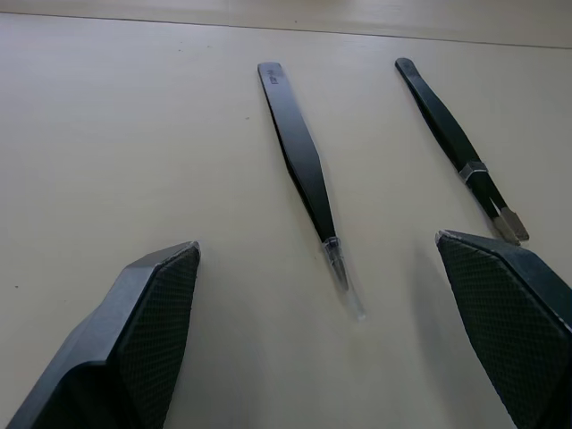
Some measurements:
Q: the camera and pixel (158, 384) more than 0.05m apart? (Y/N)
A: Y
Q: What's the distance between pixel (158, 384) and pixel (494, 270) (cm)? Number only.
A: 7.3
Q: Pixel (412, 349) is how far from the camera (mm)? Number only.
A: 95
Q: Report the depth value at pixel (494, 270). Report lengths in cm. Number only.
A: 7.4
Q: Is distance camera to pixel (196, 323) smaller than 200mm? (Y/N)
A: Y
